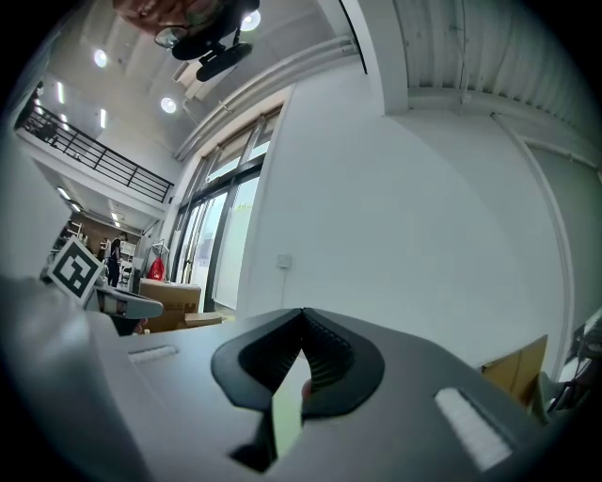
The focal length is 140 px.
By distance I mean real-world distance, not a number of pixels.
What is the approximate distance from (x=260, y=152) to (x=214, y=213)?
1.246 meters

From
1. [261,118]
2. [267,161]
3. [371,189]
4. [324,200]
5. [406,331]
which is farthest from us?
[261,118]

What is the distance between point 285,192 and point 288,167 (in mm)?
257

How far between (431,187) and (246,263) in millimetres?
1241

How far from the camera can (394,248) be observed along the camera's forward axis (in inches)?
23.85

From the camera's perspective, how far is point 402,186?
65.4cm

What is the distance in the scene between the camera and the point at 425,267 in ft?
1.698

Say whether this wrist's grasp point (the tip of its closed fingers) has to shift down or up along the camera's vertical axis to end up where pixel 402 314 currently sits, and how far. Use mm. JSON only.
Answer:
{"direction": "down", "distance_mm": 283}

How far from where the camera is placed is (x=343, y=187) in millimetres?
813

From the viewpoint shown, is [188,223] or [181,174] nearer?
[188,223]

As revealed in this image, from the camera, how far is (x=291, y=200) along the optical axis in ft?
3.186

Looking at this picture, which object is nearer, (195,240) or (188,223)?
(195,240)

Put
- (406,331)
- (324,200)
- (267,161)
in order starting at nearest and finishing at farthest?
(406,331)
(324,200)
(267,161)

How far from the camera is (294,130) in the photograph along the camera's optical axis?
123.0cm

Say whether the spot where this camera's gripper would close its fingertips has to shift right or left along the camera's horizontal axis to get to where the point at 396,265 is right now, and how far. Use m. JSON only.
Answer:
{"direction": "right", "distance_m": 0.441}

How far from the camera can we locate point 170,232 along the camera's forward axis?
3.025 meters

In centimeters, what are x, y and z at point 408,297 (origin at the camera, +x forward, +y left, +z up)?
(52.1, -47.1, -25.7)

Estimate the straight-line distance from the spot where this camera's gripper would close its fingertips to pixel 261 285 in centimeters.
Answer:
86.4

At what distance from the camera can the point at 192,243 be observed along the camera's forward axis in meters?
2.137

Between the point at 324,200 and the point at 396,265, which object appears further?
the point at 324,200

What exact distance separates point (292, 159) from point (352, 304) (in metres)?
1.136

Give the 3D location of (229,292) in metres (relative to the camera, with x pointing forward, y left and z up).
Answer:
(1.474, 0.832, -0.609)

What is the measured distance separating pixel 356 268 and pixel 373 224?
0.243 meters

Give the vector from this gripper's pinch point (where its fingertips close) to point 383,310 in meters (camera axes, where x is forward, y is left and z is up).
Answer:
(0.449, -0.373, -0.269)

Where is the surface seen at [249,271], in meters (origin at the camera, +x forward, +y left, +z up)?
(0.958, 0.373, -0.229)

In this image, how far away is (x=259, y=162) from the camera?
68.31 inches

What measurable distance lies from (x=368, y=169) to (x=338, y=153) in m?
0.268
